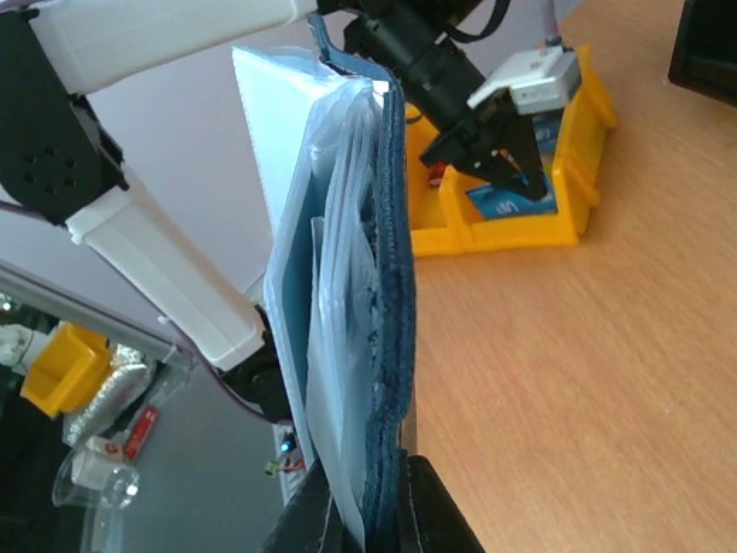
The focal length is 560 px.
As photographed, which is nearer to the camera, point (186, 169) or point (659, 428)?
point (659, 428)

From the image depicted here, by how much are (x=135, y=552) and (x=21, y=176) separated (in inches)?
23.84

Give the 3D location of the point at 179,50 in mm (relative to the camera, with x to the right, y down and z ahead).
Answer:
(-129, -154, 380)

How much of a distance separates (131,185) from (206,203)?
360 mm

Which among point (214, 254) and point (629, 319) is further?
point (214, 254)

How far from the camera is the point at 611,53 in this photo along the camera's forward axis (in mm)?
588

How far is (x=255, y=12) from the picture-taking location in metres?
0.382

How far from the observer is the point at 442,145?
0.448 m

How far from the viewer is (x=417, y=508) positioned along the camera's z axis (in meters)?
0.070

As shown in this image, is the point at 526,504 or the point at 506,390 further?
the point at 506,390

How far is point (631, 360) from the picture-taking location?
0.418 metres

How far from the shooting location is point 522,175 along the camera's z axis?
471 millimetres

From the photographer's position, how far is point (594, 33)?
622mm

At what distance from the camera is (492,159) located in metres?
0.459

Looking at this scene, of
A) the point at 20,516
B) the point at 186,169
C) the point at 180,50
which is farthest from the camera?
the point at 20,516

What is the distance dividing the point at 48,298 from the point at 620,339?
2.414ft

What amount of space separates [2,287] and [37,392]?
0.785 ft

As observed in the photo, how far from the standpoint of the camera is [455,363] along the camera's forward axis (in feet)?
1.752

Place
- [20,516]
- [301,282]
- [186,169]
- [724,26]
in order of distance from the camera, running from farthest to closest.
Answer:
[20,516]
[186,169]
[724,26]
[301,282]

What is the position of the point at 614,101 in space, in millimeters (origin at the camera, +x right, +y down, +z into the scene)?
(244, -174, 553)

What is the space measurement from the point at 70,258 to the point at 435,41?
0.596 metres

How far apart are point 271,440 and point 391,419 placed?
0.628 meters

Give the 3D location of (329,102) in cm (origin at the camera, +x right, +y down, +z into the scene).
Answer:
(-0.7, -3.0, 9.5)
